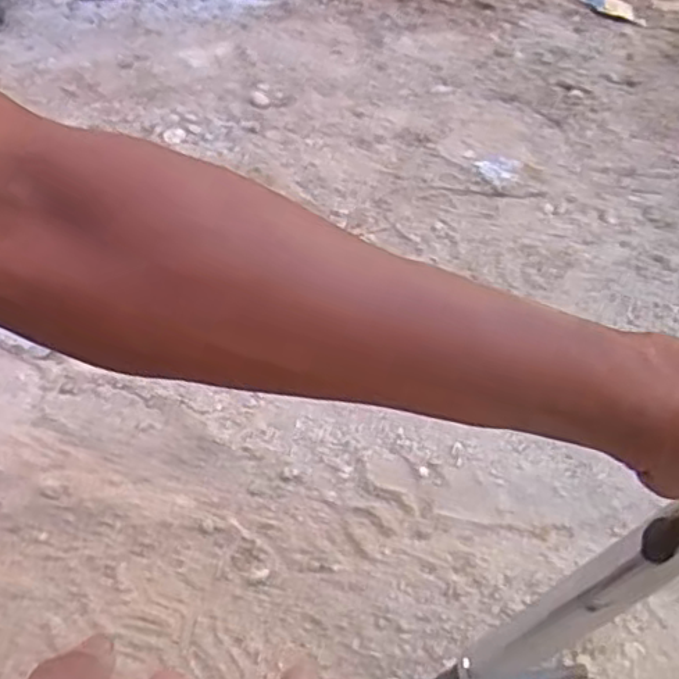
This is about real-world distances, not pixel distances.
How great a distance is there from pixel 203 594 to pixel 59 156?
321 millimetres

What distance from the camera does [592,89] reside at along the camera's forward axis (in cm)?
82.2

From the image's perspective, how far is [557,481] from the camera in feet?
1.854

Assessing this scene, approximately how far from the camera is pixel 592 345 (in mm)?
277

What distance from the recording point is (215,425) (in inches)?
22.69

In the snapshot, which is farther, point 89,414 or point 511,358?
point 89,414

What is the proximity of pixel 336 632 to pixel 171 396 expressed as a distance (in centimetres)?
19.9

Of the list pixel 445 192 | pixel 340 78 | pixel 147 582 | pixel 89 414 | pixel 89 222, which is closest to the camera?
pixel 89 222

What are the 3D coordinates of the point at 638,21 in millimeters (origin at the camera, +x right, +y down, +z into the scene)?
(354, -377, 908)

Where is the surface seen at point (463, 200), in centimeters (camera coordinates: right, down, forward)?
(11.4, -12.8, 72.9)

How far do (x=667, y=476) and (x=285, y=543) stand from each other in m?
0.297

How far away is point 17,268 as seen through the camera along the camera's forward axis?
0.282 meters

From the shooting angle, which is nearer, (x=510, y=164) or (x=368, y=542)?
(x=368, y=542)

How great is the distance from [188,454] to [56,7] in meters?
0.619

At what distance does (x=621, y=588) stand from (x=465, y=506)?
0.190 meters

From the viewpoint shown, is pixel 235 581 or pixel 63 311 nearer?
pixel 63 311

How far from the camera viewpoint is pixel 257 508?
546mm

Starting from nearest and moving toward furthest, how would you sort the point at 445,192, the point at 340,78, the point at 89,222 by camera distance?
the point at 89,222, the point at 445,192, the point at 340,78

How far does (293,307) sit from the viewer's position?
28.5 cm

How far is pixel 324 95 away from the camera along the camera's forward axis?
82.8 cm

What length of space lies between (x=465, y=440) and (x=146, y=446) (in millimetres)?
222

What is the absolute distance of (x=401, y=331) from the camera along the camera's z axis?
28.6 centimetres

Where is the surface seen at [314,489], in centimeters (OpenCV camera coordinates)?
(-1.6, 10.0, 55.3)
